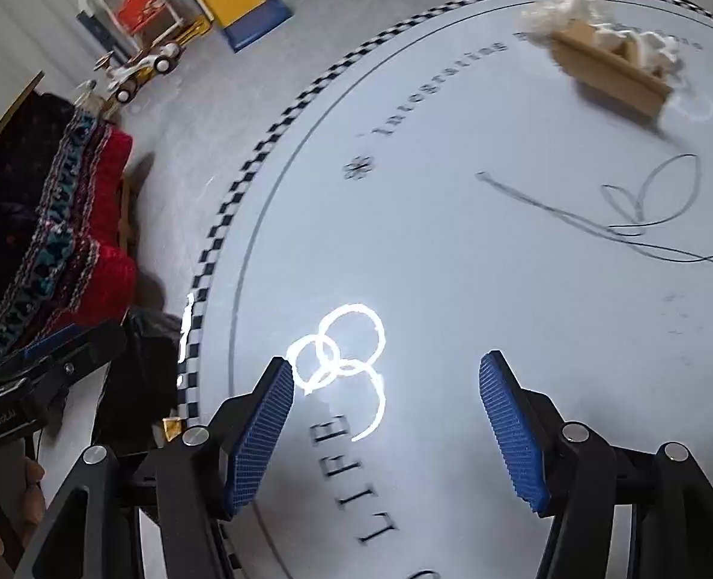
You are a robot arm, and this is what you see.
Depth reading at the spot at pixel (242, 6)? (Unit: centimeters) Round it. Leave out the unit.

161

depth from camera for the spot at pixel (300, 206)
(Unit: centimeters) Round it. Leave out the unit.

28

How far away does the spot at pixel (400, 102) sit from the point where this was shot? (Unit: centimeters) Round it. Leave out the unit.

29

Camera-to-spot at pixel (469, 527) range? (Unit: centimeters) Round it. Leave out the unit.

16

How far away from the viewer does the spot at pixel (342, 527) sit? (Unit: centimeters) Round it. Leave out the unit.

18

